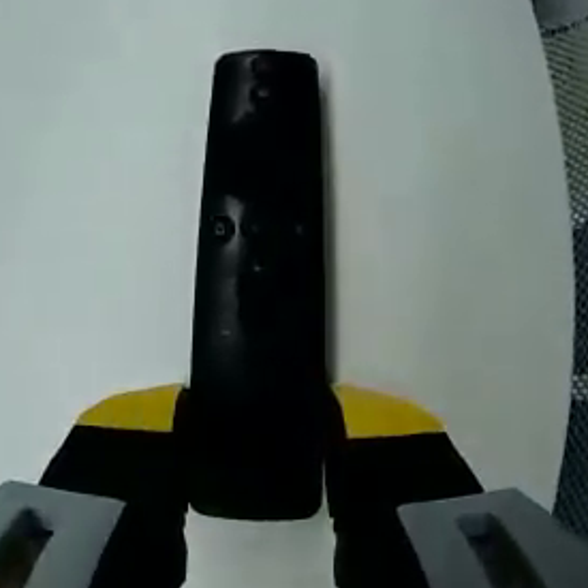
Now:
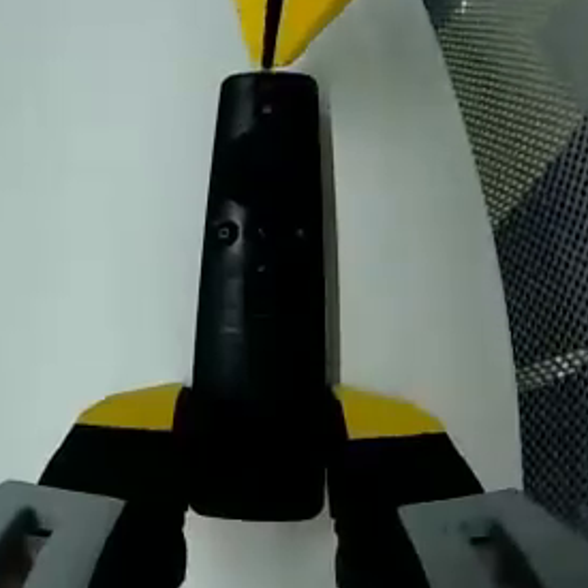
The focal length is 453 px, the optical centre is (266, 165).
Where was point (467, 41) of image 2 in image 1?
[577, 48]
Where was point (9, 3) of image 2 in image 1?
out of view
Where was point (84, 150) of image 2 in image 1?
[174, 119]
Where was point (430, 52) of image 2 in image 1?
[546, 55]
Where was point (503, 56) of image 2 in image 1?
out of view
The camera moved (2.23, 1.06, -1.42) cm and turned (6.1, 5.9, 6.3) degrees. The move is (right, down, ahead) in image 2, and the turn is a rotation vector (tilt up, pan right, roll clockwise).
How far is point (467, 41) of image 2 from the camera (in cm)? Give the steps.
Match in image 1: (577, 48)
Lens distortion: too large to triangulate
Depth by eye ≈ 20.8 cm
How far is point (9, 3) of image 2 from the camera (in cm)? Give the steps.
Match in image 1: out of view, so can't triangulate
Depth by eye ≈ 22.5 cm
